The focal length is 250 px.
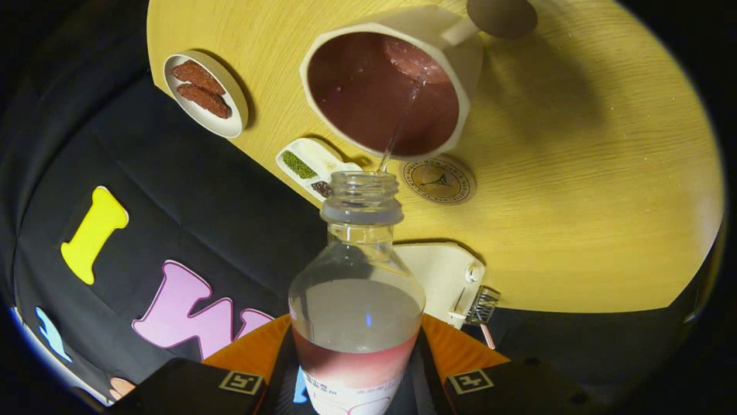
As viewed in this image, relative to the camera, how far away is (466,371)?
2.82 inches

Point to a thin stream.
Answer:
(397, 129)

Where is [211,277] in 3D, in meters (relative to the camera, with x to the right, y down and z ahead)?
(-0.385, 0.196, 0.518)

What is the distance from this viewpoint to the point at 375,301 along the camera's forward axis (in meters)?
0.088

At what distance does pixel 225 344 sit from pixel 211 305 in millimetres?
131

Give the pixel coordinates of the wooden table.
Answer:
[593, 178]

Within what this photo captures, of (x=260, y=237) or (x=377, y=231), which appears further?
(x=260, y=237)

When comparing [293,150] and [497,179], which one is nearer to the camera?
[497,179]

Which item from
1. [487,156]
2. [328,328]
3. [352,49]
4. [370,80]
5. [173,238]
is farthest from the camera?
[173,238]

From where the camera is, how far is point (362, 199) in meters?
0.090

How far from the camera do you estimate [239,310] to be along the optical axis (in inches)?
20.77

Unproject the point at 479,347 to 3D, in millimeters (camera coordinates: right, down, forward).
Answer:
(50, 70, 89)

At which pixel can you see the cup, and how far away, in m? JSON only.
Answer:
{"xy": [390, 90], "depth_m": 0.175}

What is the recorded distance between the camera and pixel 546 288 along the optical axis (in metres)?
0.411

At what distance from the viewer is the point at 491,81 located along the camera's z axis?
16.5 cm

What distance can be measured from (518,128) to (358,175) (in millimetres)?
184

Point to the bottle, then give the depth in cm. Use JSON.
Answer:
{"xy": [356, 295], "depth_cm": 8.8}

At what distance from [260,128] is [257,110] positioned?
52 mm

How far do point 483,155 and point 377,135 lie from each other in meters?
0.140

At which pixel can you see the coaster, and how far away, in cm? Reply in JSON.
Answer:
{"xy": [439, 181], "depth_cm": 30.6}

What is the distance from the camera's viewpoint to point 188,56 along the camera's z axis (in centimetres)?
22.8

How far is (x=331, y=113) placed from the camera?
0.515 ft
